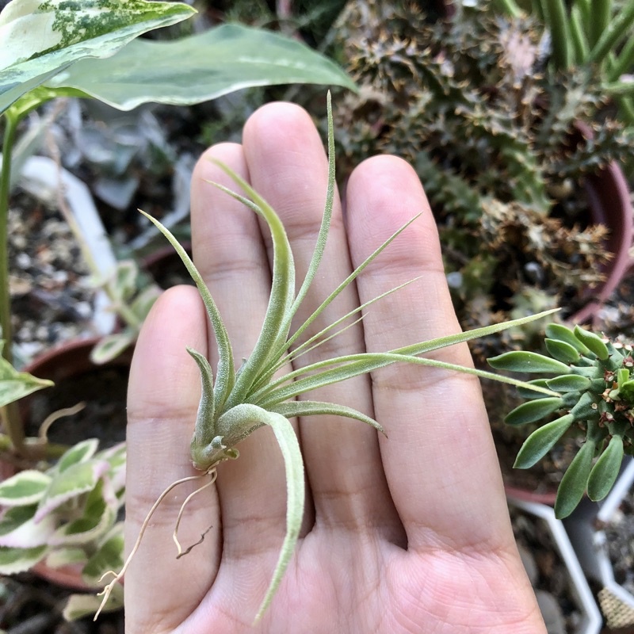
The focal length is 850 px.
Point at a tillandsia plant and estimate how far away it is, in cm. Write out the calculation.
Position in the image: (271, 353)
Endpoints: (105, 595), (330, 112)
Size in pixels = sqrt((330 - 105)^2 + (595 - 112)^2) = 533 px
Real size ≈ 9.6 cm
Distance = focal length * real size / size in pixels = 850 * 9.6 / 533 = 15.3 cm
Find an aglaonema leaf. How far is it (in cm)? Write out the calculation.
Position in the image: (200, 67)
Endpoints: (47, 84), (333, 63)
Size in pixels = sqrt((333 - 47)^2 + (84 - 63)^2) = 287 px
Real size ≈ 6.0 cm
Distance = focal length * real size / size in pixels = 850 * 6.0 / 287 = 17.8 cm
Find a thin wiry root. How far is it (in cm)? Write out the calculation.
Position in the image: (140, 536)
Endpoints: (93, 620), (210, 469)
Size in pixels = sqrt((210 - 93)^2 + (620 - 469)^2) = 191 px
Real size ≈ 3.6 cm
Distance = focal length * real size / size in pixels = 850 * 3.6 / 191 = 16.0 cm
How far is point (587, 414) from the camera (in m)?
0.150
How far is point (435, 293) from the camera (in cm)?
17.5
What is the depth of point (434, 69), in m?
0.193
